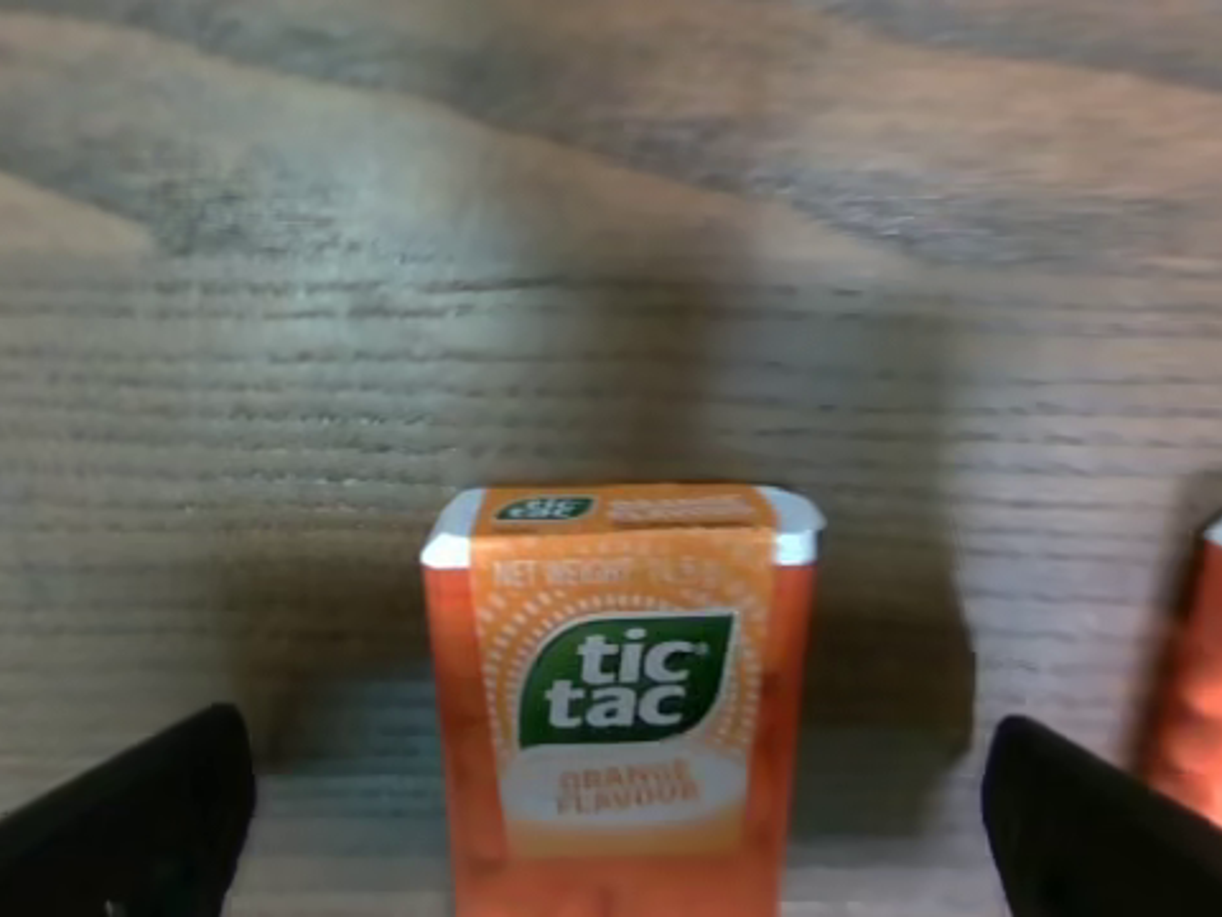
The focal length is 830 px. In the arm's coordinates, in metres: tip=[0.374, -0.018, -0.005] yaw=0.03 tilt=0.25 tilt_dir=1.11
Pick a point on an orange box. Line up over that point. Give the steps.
Orange box: at (614, 594)
Spot straight below the gripper: (603, 766)
Error right in the image ≈ 0.001 m
Error up in the image ≈ 0.026 m
Image right, in the arm's axes = (cos(yaw), sin(yaw)) = (cos(0.03), sin(0.03)) = (1.000, 0.030)
Image up, in the arm's axes = (-sin(yaw), cos(yaw)) = (-0.030, 1.000)
Move = error right × image right + error up × image up = 0.001 × (1.000, 0.030) + 0.026 × (-0.030, 1.000) = (0.000, 0.026) m
Target = tip + move = (0.374, -0.018) + (0.000, 0.026) = (0.374, 0.008) m
Distance to move = √(0.000² + 0.026²) = 0.026 m
Lined up already (within 0.02 m)? 0.026 ≥ 0.02, so no
